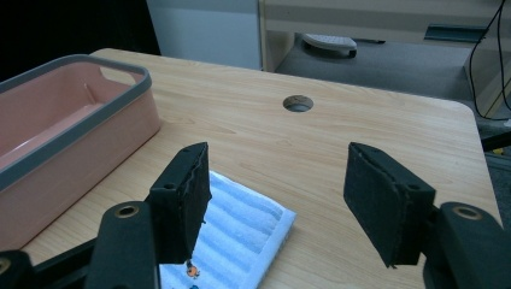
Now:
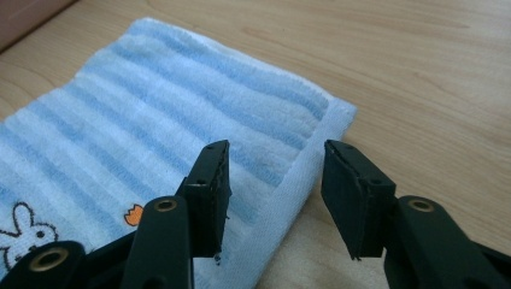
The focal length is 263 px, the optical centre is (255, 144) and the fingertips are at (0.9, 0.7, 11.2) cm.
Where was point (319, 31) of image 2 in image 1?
[283, 165]
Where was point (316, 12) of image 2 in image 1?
[281, 153]
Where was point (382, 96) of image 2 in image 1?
[315, 204]
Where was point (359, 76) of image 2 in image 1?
[303, 192]
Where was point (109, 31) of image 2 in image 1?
[161, 165]
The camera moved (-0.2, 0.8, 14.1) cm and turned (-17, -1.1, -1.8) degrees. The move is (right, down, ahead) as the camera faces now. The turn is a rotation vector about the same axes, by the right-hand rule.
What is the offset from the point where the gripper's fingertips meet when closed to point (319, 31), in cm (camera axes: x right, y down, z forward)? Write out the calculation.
Match in image 1: (283, 165)
Lens distortion: small
Without the rotation = (283, 165) rotated by (17, 1.1, 1.8) degrees = (289, 87)
Parallax in y = 87 − 31 = 56 px
Pixels from centre = 87 − 144 = -57 px
Depth = (focal length × move down − pixels from centre × move ahead) / parallax = (263 × 0.8 − (-57) × 14.1) / 56 = (210.4 − (-803.7)) / 56 = 1014.1 / 56 = 18.1 cm
Right of the camera = (x − centre x) × depth / focal length = (319 − 255) × 18.1 / 263 = 4.4 cm
Down from the camera = (y − centre y) × depth / focal length = (31 − 144) × 18.1 / 263 = -7.8 cm
Offset = (right, down, depth) − fingertips = (4.4, -7.8, 18.1) − (0.9, 0.7, 11.2) = (3.5, -8.5, 6.9) cm
Between the fingers? no
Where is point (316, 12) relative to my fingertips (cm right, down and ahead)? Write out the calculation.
Match in image 1: (281, 153)
Lens distortion: small
Without the rotation = (281, 153) rotated by (17, 1.1, 1.8) degrees = (288, 74)
Parallax in y = 74 − 12 = 62 px
Pixels from centre = 74 − 144 = -70 px
Depth = (focal length × move down − pixels from centre × move ahead) / parallax = (263 × 0.8 − (-70) × 14.1) / 62 = (210.4 − (-987)) / 62 = 1197.4 / 62 = 19.3 cm
Right of the camera = (x − centre x) × depth / focal length = (316 − 255) × 19.3 / 263 = 4.5 cm
Down from the camera = (y − centre y) × depth / focal length = (12 − 144) × 19.3 / 263 = -9.7 cm
Offset = (right, down, depth) − fingertips = (4.5, -9.7, 19.3) − (0.9, 0.7, 11.2) = (3.6, -10.4, 8.1) cm
Between the fingers? no
